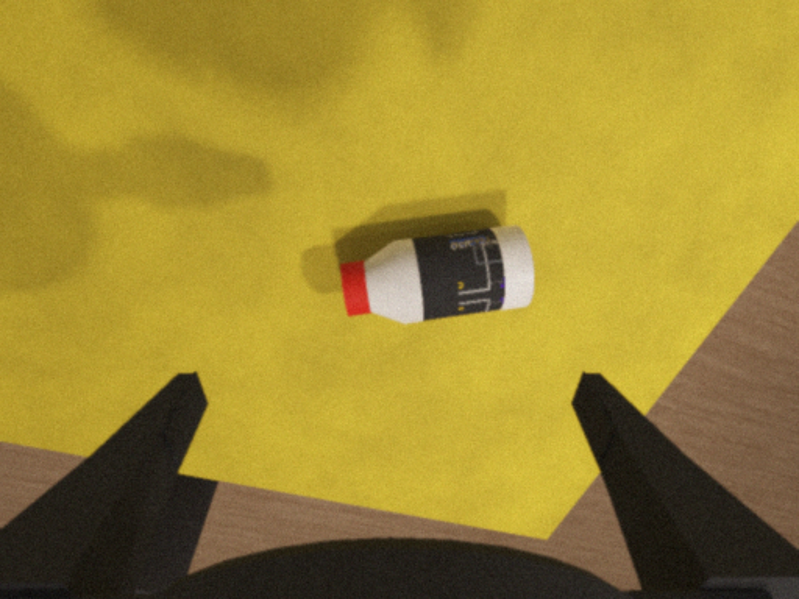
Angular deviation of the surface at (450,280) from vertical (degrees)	71
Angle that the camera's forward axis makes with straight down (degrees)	27
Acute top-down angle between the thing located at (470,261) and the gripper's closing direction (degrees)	7
